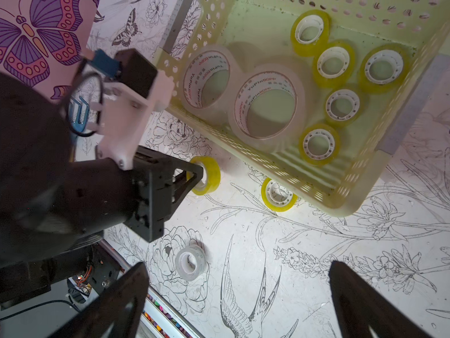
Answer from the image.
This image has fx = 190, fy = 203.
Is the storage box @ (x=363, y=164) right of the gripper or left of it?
Right
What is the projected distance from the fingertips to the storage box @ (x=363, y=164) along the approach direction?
0.095 m
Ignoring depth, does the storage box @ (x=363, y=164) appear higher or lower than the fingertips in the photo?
Higher
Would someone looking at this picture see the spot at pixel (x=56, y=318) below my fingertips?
Yes
